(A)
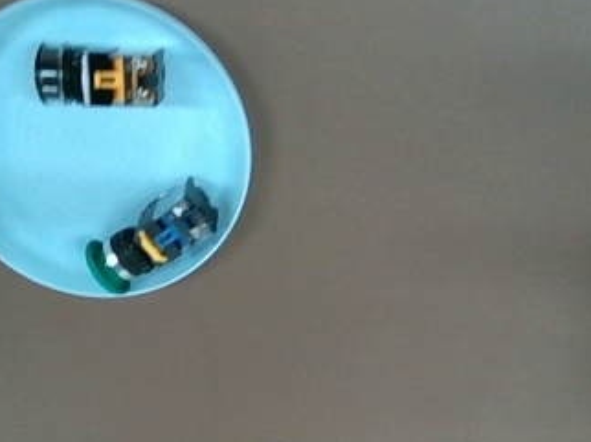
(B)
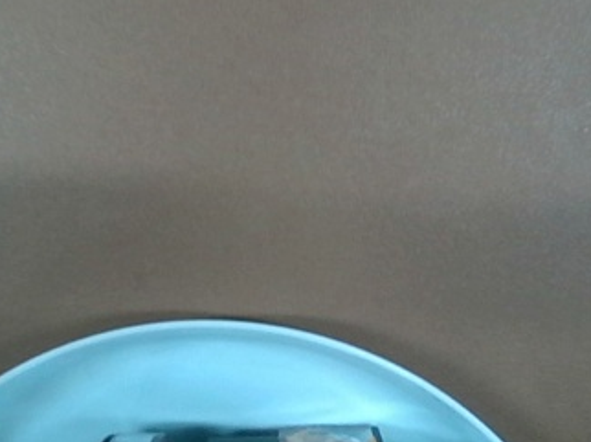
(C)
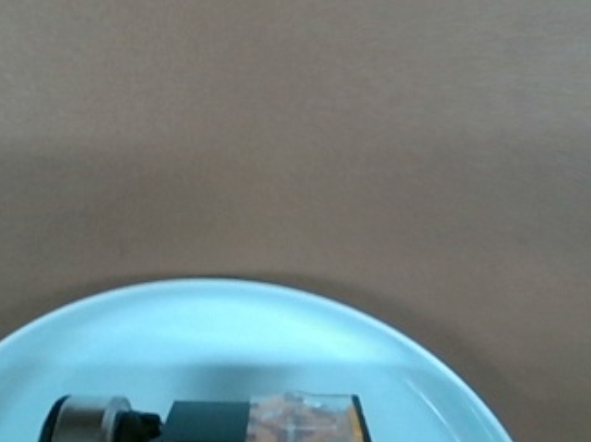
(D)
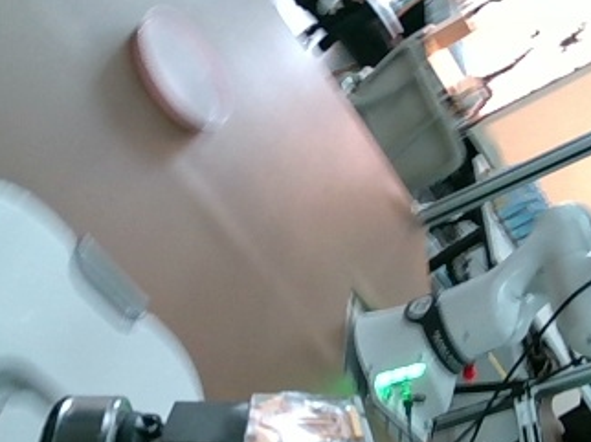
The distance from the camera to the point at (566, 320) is one hundred one centimetres.
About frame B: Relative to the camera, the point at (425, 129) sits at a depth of seventeen centimetres.
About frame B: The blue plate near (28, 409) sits seventeen centimetres from the camera.
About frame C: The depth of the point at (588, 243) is nineteen centimetres.
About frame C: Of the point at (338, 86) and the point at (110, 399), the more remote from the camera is the point at (338, 86).
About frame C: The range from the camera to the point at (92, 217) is nineteen centimetres.
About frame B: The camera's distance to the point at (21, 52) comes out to seventeen centimetres.
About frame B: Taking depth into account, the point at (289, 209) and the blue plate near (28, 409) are eight centimetres apart.
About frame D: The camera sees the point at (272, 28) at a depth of one hundred forty-eight centimetres.
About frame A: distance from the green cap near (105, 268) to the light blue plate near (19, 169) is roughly eight centimetres
